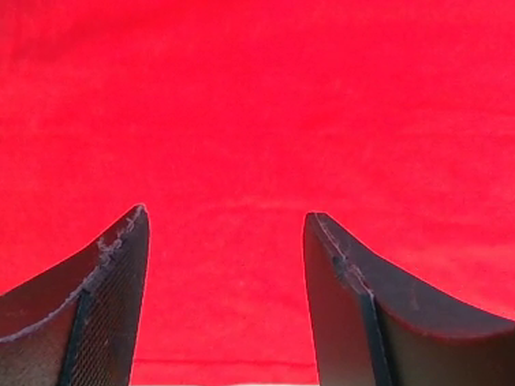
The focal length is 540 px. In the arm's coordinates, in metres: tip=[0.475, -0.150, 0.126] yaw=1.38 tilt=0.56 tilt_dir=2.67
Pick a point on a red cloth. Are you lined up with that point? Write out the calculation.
Red cloth: at (402, 30)
Where the gripper would land: (190, 113)
Gap right in the image ≈ 0.100 m
Gap up in the image ≈ 0.038 m
Image right, in the arm's axes = (cos(yaw), sin(yaw)) = (cos(1.38), sin(1.38)) = (0.190, 0.982)
Image up, in the arm's axes = (-sin(yaw), cos(yaw)) = (-0.982, 0.190)
Move = gap right · image right + gap up · image up = 0.100 · (0.190, 0.982) + 0.038 · (-0.982, 0.190) = (-0.018, 0.105) m
Target = tip + move = (0.475, -0.150) + (-0.018, 0.105) = (0.457, -0.045) m
Distance to move = √((-0.018)² + 0.105²) = 0.107 m
Lined up (within 0.02 m)? 0.107 ≥ 0.02, so no
